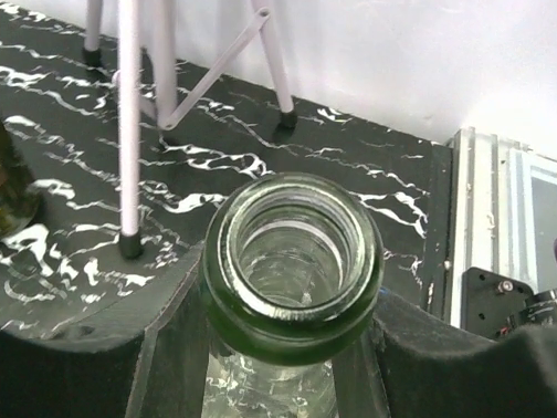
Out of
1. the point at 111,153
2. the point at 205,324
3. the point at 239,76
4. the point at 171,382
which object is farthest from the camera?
the point at 239,76

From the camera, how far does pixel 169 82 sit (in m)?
0.374

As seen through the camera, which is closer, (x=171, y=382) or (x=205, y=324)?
(x=171, y=382)

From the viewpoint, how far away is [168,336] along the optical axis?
78mm

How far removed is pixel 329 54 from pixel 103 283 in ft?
1.070

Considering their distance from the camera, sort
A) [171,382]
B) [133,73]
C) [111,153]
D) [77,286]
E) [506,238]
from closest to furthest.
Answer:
[171,382] < [133,73] < [77,286] < [111,153] < [506,238]

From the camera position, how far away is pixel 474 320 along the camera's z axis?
1.301 ft

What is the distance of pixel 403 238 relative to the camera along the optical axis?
43.6 centimetres

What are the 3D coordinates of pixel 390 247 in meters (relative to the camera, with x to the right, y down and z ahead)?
(0.110, 0.037, 0.427)

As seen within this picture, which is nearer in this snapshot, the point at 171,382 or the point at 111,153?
the point at 171,382

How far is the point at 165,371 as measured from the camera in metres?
0.076

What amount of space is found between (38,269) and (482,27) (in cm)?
45.5

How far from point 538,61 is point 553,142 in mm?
127

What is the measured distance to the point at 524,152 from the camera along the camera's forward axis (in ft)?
1.718

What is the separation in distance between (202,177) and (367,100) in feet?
0.721

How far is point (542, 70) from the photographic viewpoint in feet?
1.425

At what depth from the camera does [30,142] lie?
0.411 meters

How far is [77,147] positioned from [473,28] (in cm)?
40.0

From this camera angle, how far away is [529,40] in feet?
1.343

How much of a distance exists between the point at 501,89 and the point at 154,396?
1.644ft

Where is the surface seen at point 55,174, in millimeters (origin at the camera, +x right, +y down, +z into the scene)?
(-207, -32, 399)

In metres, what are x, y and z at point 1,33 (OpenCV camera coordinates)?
(-0.309, -0.196, 0.472)

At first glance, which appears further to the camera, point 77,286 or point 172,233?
point 172,233
